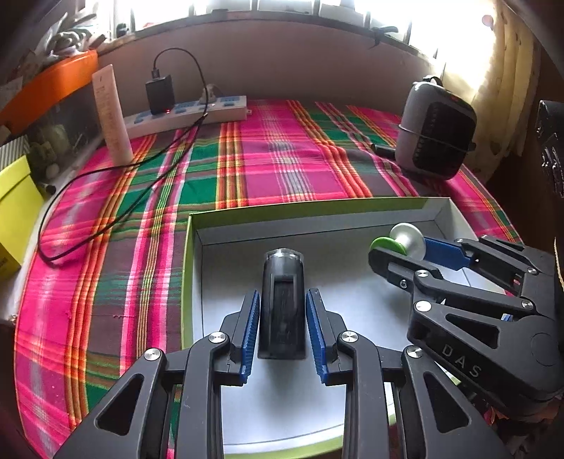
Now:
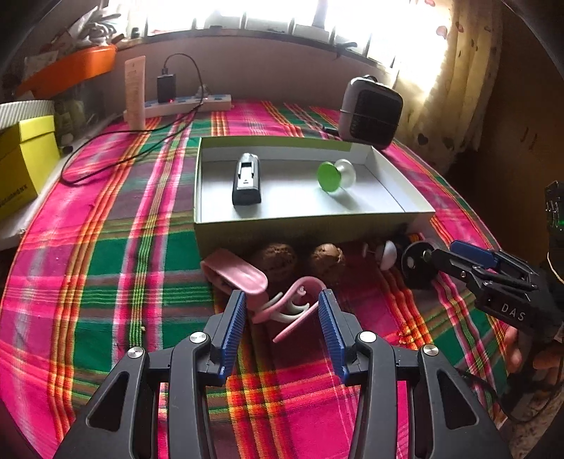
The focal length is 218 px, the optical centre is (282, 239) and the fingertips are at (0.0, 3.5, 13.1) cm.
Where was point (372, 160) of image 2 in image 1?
[447, 216]
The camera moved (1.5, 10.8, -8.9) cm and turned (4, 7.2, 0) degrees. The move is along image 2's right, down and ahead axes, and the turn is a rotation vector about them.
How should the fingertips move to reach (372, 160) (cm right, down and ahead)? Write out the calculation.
Match in image 1: (447, 216)
Lens distortion: too large to triangulate
Depth by eye ≈ 28.6 cm
Right of the camera ≈ 13.3 cm
Down from the camera ≈ -11.7 cm
Offset = (right, down, depth) − fingertips = (13.3, -11.7, 28.6) − (0.0, 3.5, 13.1) = (13.3, -15.2, 15.5) cm
Between the fingers? no
